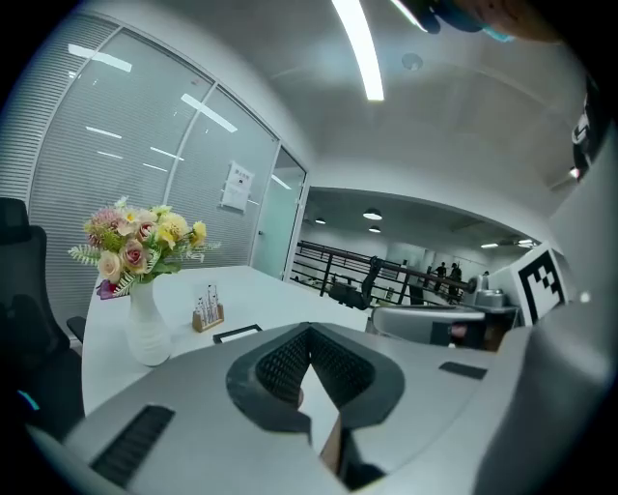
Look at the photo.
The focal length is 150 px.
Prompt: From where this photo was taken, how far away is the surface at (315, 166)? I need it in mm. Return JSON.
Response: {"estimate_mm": 2900}

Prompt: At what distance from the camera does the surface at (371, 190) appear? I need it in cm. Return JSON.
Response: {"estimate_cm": 232.9}

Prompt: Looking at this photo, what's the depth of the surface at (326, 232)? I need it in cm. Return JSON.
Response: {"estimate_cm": 590.2}

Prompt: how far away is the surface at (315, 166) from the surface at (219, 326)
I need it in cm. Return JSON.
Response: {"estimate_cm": 327.0}

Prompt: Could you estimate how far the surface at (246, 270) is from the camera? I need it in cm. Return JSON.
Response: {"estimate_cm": 106.1}

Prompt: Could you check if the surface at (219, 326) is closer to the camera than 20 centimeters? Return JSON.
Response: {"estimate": false}

